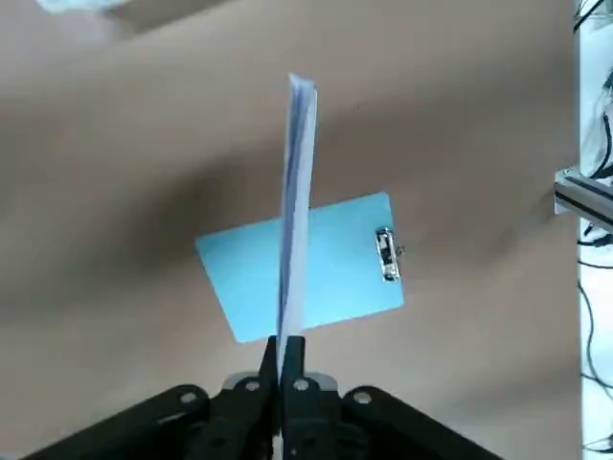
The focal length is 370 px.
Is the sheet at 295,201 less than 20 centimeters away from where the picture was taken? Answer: yes
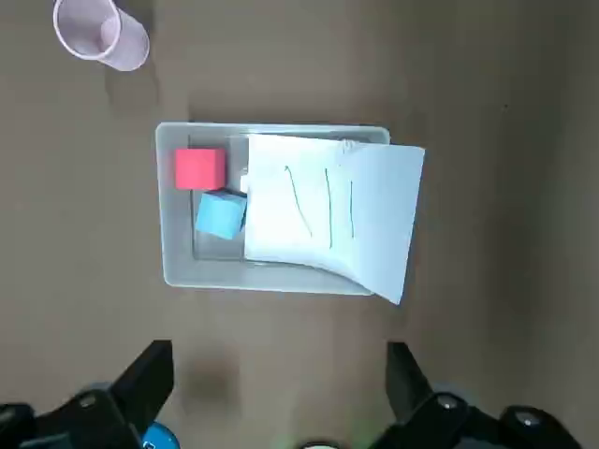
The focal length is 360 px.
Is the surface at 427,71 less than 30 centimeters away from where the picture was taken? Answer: no
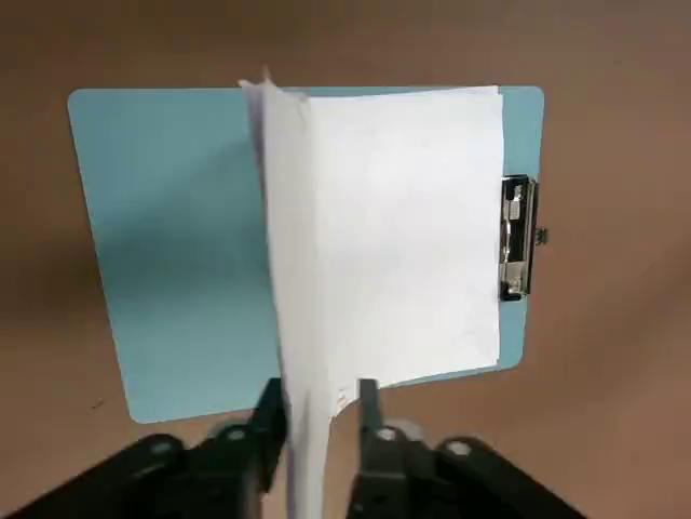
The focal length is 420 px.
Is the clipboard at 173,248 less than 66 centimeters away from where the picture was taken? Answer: yes
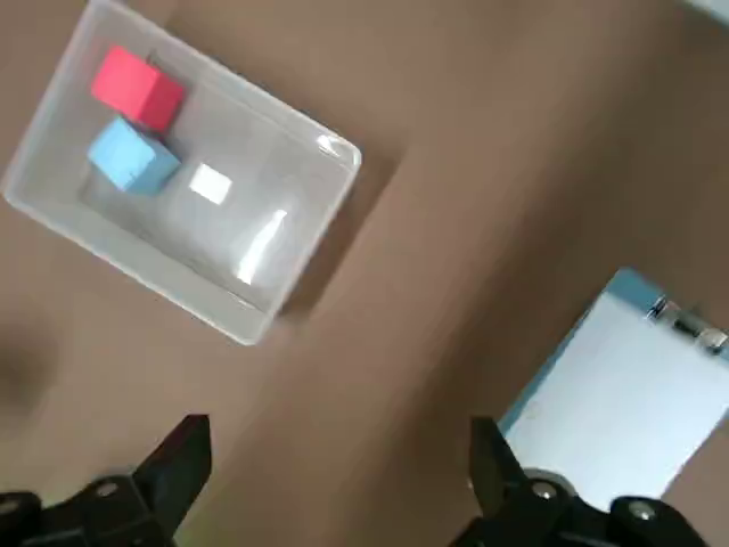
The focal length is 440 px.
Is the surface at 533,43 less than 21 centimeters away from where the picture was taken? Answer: no
